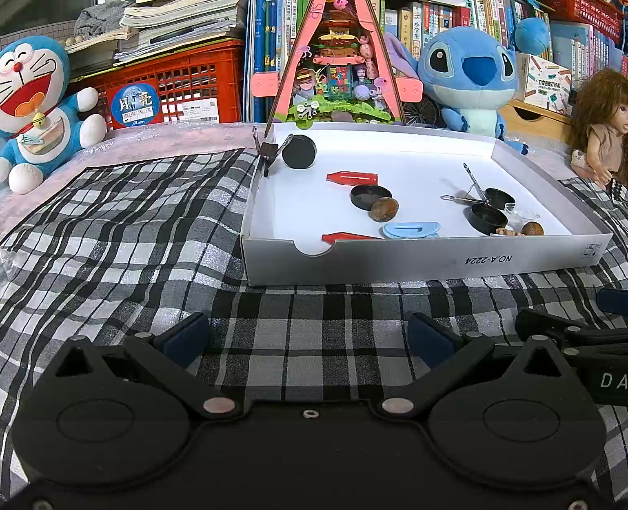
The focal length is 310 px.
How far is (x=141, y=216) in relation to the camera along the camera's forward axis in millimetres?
224

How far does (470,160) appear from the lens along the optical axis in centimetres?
33.5

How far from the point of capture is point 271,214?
0.738 ft

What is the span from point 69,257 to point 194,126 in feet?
0.991

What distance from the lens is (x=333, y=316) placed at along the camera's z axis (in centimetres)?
15.8

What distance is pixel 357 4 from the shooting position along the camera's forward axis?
25.5 centimetres

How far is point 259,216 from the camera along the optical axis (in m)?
0.207

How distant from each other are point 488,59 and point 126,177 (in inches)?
18.06

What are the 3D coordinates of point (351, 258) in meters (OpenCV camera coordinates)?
(0.020, 0.002, 0.161)

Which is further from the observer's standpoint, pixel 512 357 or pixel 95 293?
pixel 95 293

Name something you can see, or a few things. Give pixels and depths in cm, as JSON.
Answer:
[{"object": "pink triangular model house", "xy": [336, 60], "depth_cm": 31.7}, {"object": "light blue clip", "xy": [410, 230], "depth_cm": 20.3}, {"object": "shallow white box", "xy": [434, 260], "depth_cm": 16.5}, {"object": "black binder clip", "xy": [268, 149], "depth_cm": 25.6}, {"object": "red crate", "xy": [165, 88], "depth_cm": 39.3}]

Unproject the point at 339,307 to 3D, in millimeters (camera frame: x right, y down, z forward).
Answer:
(14, 28, 162)

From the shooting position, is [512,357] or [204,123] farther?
[204,123]

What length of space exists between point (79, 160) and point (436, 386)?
51.3cm

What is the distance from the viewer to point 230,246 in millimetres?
195

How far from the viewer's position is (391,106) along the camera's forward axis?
339mm

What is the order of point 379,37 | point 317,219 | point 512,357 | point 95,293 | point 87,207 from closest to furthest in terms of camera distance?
point 512,357
point 95,293
point 317,219
point 87,207
point 379,37

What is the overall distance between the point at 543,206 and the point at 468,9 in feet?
1.104
